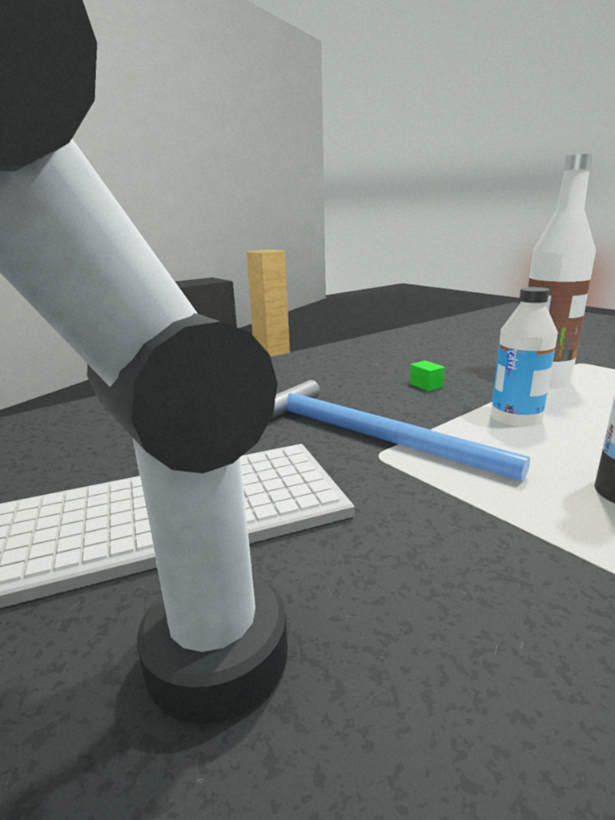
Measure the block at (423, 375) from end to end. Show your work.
Physical span ≈ 4.7 cm
Opposite edges: (410, 375), (443, 375)
Span in the image = 443 − 410 = 33 px
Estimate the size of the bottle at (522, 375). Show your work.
Physical span ≈ 16.0 cm
Opposite edges: (516, 426), (535, 287)
Span in the image = √((535 − 516)² + (426 − 287)²) = 140 px
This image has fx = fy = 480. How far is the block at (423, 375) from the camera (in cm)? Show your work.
Depth = focal length × physical span ÷ span in the image = 480 × 4.7 ÷ 33 = 68.4 cm
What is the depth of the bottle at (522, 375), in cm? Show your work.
Depth = focal length × physical span ÷ span in the image = 480 × 16.0 ÷ 140 = 54.9 cm
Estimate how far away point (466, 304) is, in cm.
502.2
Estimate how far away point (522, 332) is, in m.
0.54
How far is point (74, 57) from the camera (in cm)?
13.2
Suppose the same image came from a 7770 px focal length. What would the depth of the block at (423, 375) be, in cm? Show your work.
Depth = focal length × physical span ÷ span in the image = 7770 × 4.7 ÷ 33 = 1106.6 cm
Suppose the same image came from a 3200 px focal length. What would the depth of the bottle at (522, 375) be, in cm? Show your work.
Depth = focal length × physical span ÷ span in the image = 3200 × 16.0 ÷ 140 = 365.7 cm
